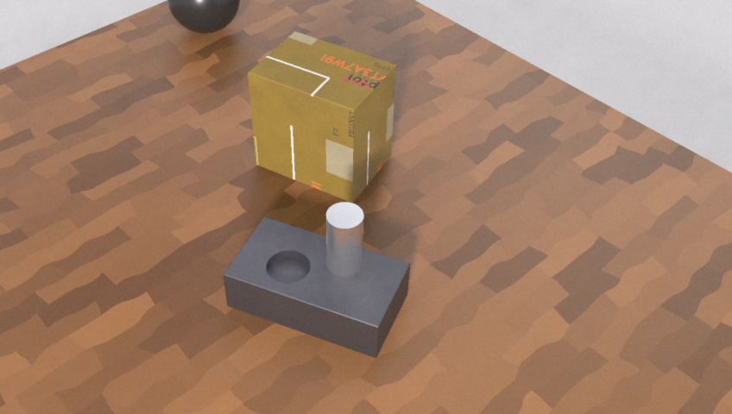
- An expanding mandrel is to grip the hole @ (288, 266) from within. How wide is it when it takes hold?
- Roughly 3 centimetres.
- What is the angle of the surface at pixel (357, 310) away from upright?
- Roughly 90°.
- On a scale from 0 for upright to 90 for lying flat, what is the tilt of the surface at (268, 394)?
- Roughly 90°.
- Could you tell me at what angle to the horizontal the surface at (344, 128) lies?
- Roughly 90°.
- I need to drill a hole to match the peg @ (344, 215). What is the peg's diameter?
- Roughly 2 centimetres.
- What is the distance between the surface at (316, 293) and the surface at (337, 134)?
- Roughly 12 centimetres.
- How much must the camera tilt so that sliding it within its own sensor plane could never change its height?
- Roughly 46°.
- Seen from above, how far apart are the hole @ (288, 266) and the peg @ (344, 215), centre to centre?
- Roughly 3 centimetres.
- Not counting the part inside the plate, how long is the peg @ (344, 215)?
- Roughly 4 centimetres.
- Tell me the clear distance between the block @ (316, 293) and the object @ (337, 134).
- Roughly 6 centimetres.
